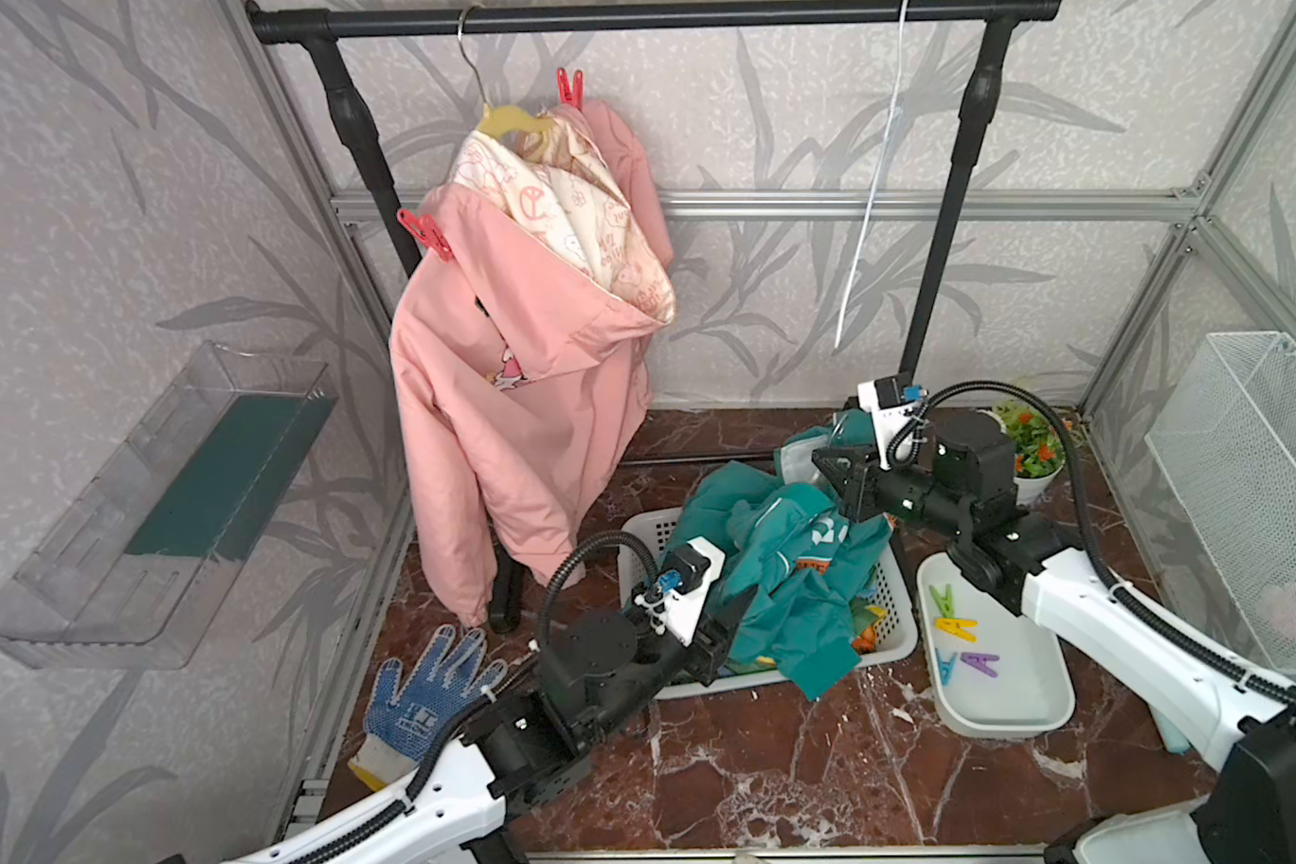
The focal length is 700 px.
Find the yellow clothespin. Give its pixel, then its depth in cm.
(946, 623), 95.1 cm
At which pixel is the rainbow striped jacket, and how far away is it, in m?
(865, 616), 0.880 m
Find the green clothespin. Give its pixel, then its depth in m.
(946, 610), 0.967 m
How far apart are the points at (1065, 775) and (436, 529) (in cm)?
77.9
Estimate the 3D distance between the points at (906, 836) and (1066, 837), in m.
0.19
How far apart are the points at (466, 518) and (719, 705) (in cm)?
40.5
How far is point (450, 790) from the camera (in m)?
0.51
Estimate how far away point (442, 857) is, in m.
0.63
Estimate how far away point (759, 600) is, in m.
0.70
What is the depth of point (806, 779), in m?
0.84
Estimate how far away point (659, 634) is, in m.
0.59
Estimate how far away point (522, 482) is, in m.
0.72
